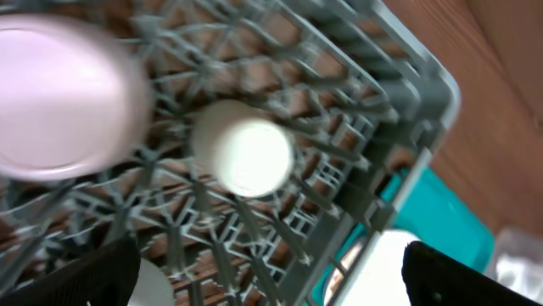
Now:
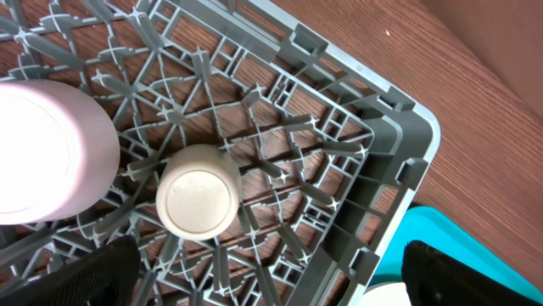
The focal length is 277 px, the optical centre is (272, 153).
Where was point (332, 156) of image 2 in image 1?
[350, 117]
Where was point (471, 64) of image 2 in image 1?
[473, 34]
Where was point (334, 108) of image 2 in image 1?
[354, 69]
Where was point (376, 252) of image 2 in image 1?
[391, 207]
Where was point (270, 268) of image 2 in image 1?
[286, 220]
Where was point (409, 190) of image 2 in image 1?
[426, 152]
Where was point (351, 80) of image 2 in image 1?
[389, 44]
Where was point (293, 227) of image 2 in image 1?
[309, 183]
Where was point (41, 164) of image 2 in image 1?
[84, 115]
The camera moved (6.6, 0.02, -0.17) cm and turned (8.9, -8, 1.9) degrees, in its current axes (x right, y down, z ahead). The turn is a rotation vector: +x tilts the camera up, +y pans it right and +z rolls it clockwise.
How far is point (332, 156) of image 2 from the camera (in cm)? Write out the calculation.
Same point in image 1: (350, 117)
Lens distortion: small
Without the rotation = (350, 117) rotated by (-8.9, 8, -1.9) degrees = (392, 156)
Disparity in x = 392 − 332 = 60 px
Pixels from centre = 392 − 272 = 120 px
Depth = (focal length × move right − pixels from centre × move ahead) / disparity = (277 × 6.6 − 120 × (-0.17)) / 60 = (1828.2 − (-20.4)) / 60 = 1848.6 / 60 = 30.8 cm
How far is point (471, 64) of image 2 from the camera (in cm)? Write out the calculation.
Same point in image 1: (473, 34)
Lens distortion: small
Without the rotation = (473, 34) rotated by (-8.9, 8, -1.9) degrees = (521, 64)
Disparity in x = 521 − 471 = 50 px
Pixels from centre = 521 − 272 = 249 px
Depth = (focal length × move right − pixels from centre × move ahead) / disparity = (277 × 6.6 − 249 × (-0.17)) / 50 = (1828.2 − (-42.33)) / 50 = 1870.53 / 50 = 37.4 cm
